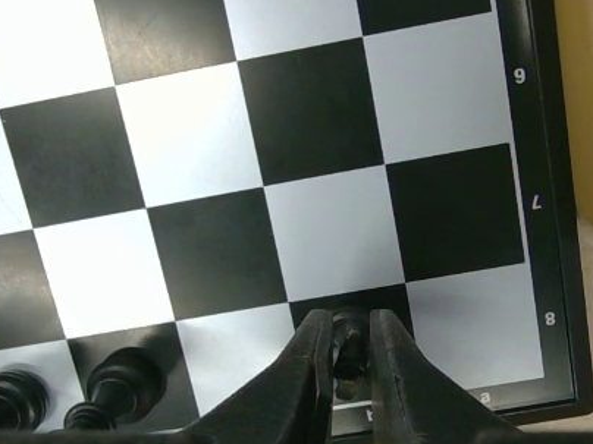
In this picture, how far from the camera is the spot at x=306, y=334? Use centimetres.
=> 12.2 cm
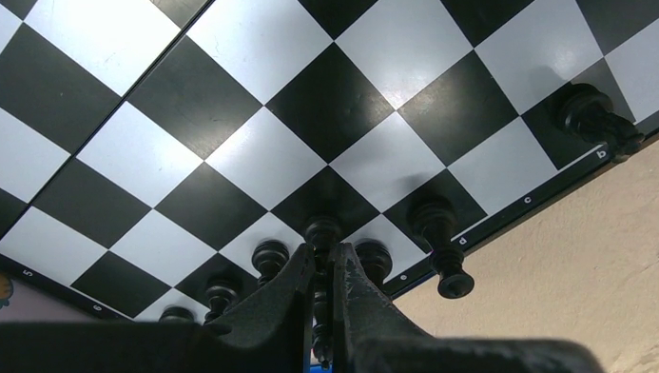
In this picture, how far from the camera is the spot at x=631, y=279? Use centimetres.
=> 21.3 cm
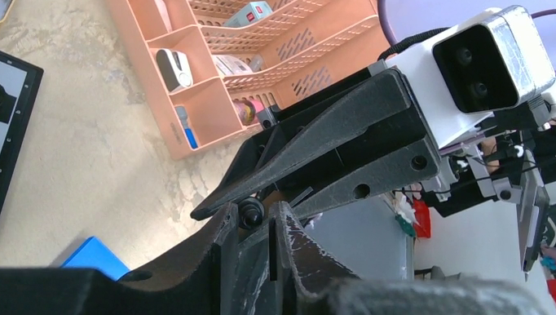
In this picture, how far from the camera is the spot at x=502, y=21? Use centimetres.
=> 15.2 cm
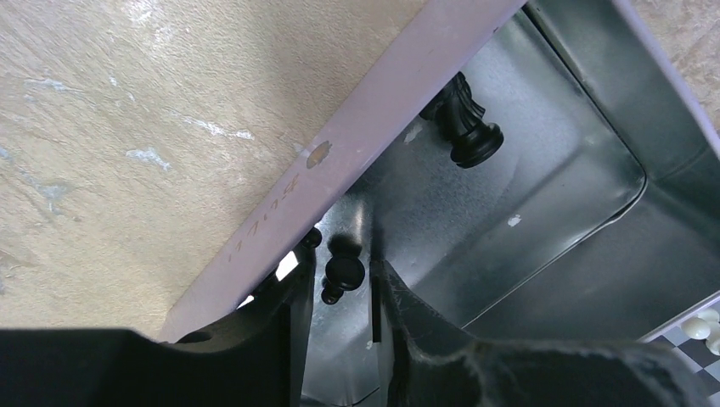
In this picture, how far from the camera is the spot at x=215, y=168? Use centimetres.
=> 12.7 cm
